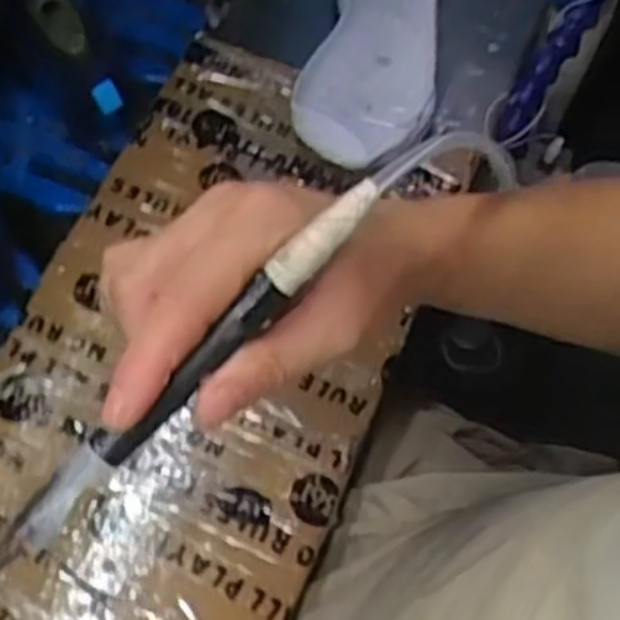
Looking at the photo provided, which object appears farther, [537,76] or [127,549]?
[537,76]

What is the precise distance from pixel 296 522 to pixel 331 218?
0.309m

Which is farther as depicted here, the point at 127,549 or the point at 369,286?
the point at 127,549

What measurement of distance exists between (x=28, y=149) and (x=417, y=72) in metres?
0.304

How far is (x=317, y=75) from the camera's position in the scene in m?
0.695

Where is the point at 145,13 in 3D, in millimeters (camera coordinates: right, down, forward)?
(-138, -248, 782)

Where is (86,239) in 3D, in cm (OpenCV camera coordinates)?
(-15.5, -4.8, 64.7)

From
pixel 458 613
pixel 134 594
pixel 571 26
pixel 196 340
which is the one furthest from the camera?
pixel 571 26

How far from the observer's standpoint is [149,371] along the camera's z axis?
1.001ft

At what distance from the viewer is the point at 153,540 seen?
0.566 m

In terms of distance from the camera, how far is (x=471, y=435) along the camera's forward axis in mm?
699

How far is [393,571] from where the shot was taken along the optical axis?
51.3 centimetres

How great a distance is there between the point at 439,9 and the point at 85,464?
562 millimetres

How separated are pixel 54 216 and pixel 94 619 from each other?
0.311 m

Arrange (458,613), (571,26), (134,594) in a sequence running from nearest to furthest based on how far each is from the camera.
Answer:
(458,613) → (134,594) → (571,26)

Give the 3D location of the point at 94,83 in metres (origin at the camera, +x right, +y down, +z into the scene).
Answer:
(-0.160, -0.167, 0.690)

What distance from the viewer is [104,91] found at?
67.4 cm

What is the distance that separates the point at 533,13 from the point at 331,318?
0.544m

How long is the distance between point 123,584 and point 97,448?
0.872 feet

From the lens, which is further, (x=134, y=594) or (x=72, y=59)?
(x=72, y=59)

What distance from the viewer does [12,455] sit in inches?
22.71

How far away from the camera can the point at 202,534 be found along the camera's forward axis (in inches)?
22.47

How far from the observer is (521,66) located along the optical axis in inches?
30.63
